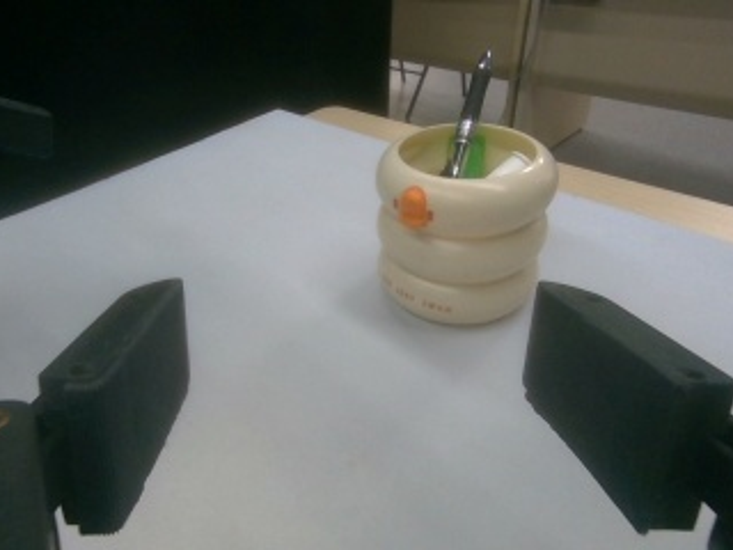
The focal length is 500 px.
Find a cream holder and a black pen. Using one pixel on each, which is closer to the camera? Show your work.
Cream holder: pixel (461, 225), depth ≈ 26.5 cm
Black pen: pixel (463, 134), depth ≈ 30.6 cm
Depths: 26.5 < 30.6
Answer: cream holder
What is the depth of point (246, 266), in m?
0.388
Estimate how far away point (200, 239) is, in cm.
42.7
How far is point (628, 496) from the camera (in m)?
0.074
